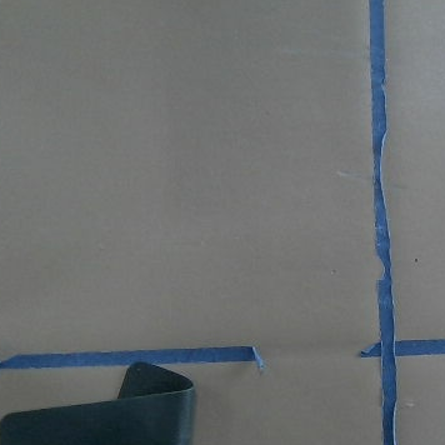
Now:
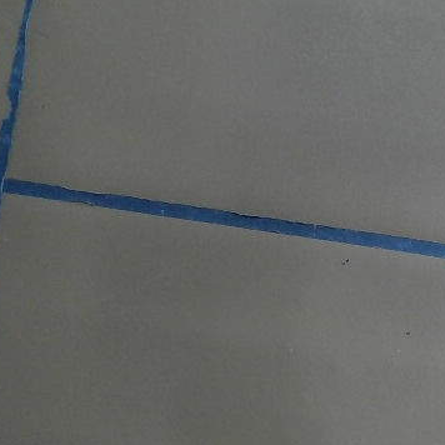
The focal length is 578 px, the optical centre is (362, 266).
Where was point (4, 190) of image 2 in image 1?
[397, 354]
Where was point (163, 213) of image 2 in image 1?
out of view
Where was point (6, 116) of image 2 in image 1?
[382, 277]
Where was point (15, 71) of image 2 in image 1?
[380, 229]
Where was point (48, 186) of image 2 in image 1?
[440, 341]
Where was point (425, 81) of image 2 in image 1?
out of view
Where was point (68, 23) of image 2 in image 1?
[421, 168]
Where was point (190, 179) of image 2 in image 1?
out of view
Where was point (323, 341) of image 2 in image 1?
out of view
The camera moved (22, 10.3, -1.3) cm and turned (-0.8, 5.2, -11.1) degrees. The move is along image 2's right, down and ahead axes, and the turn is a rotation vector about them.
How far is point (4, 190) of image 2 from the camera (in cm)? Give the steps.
Match in image 1: (397, 354)
Lens distortion: small
Corrected for the turn = (397, 354) rotated by (0.8, -5.2, 11.1) degrees = (328, 346)
Parallax in x = 328 − 4 = 324 px
Pixels from centre = 328 − 362 = -34 px
Depth = (focal length × move right − pixels from centre × move ahead) ÷ parallax = (578 × 22 − (-34) × (-1.3)) ÷ 324 = (12716 − 44.2) ÷ 324 = 12671.8 ÷ 324 = 39.1 cm
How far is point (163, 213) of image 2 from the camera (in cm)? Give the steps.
Match in image 1: out of view, so can't triangulate
Depth ≈ 39.3 cm
